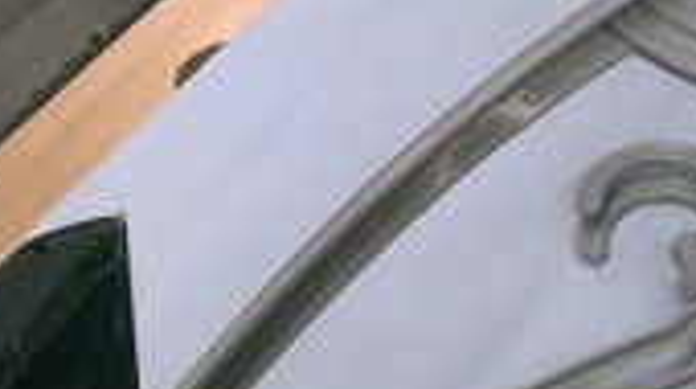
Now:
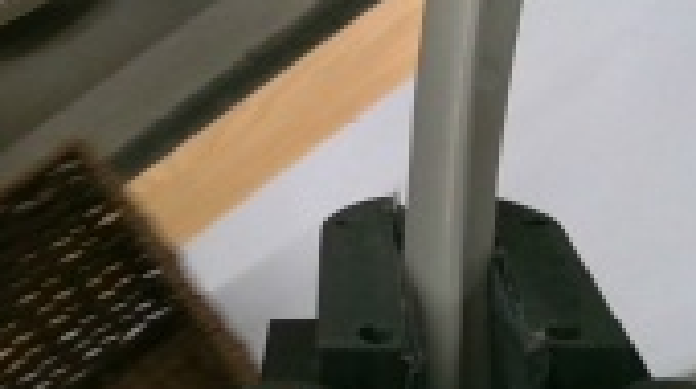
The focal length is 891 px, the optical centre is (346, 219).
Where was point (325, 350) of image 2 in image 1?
on the gripper
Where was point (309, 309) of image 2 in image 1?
out of view
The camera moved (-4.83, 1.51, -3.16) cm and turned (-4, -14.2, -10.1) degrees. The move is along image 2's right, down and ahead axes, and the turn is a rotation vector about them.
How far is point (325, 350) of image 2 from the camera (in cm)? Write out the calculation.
In image 1: it moves with the camera, so can't triangulate
Depth by eye ≈ 8.0 cm
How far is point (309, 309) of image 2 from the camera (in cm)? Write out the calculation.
In image 1: out of view, so can't triangulate
Depth by eye ≈ 41.6 cm
